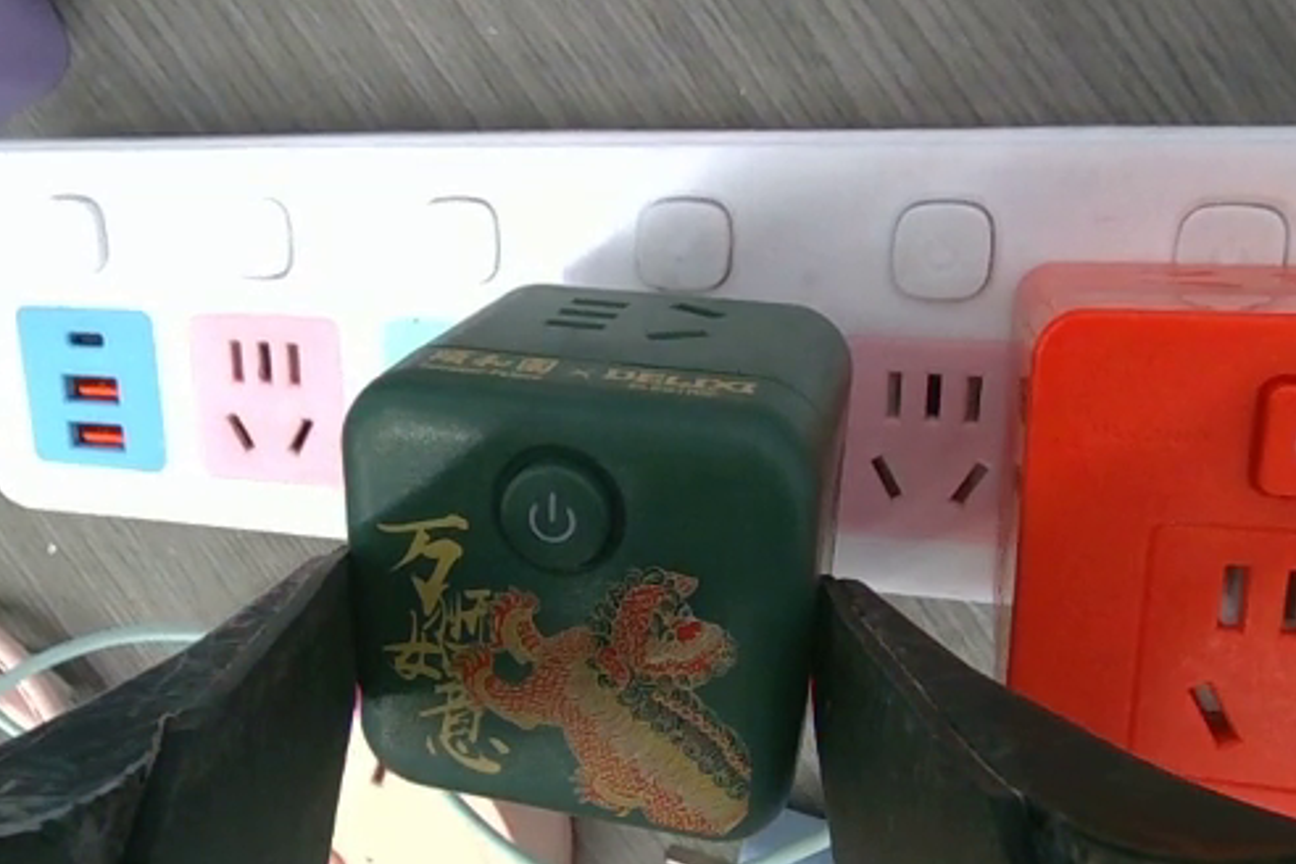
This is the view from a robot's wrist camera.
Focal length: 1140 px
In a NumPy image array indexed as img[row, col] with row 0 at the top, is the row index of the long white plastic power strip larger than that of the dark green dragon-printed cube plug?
no

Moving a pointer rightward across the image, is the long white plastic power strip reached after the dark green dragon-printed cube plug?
yes

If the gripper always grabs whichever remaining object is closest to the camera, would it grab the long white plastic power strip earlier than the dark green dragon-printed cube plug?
no

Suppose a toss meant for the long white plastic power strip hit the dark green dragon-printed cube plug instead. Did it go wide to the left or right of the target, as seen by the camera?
left

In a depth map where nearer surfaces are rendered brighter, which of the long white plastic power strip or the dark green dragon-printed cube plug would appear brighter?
the dark green dragon-printed cube plug

